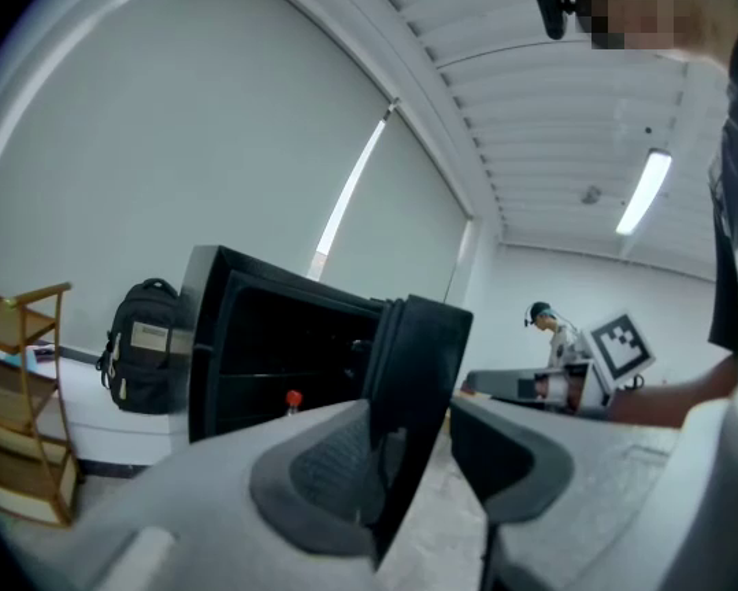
Along the camera's viewing axis, the fridge door at 415,361 is 10 cm out.
From the camera's viewpoint, the farther of pixel 520,355 and pixel 396,162 is pixel 520,355.
From where the picture was taken, pixel 338,174 is about 112 cm away.
The image puts pixel 462,213 at a depth of 218 cm.
The fridge door at 415,361 and pixel 520,355 are 313 cm apart.
From the lens, pixel 363,172 is about 120 cm away.
Seen from the camera, pixel 426,176 lies at a depth of 161 cm.
